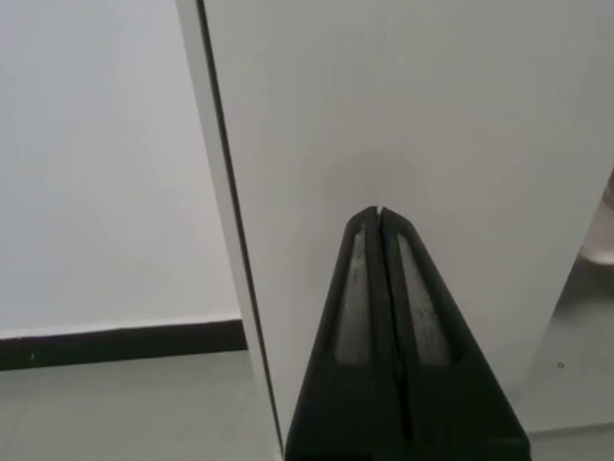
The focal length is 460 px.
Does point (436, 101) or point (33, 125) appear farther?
point (33, 125)

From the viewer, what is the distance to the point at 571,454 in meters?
0.563

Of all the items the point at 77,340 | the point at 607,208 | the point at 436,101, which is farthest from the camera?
the point at 77,340

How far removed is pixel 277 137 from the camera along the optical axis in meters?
0.231

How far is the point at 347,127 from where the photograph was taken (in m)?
0.232

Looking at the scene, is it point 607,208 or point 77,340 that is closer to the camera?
point 607,208

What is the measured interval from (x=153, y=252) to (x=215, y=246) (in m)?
0.080

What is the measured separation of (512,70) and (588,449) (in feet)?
1.857

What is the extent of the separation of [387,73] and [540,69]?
0.256ft

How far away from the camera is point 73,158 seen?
53.0 centimetres

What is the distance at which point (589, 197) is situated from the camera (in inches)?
10.84

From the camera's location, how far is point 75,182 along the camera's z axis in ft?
1.799

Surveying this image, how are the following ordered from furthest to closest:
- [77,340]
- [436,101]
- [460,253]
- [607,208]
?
[77,340]
[607,208]
[460,253]
[436,101]

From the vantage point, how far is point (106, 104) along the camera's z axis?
496mm

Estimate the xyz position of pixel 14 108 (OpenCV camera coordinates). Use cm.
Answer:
(-29.7, -12.4, 49.6)

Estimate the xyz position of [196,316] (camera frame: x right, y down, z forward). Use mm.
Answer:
(-162, 127, 688)

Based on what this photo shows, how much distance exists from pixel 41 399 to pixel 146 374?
0.148 m

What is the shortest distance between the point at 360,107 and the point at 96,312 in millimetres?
580

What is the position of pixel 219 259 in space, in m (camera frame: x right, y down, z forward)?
(-0.115, 0.039, 0.626)

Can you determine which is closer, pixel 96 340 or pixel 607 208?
pixel 607 208

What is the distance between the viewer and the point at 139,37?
1.498 ft

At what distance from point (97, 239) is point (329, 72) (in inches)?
18.87

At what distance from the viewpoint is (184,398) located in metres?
0.675
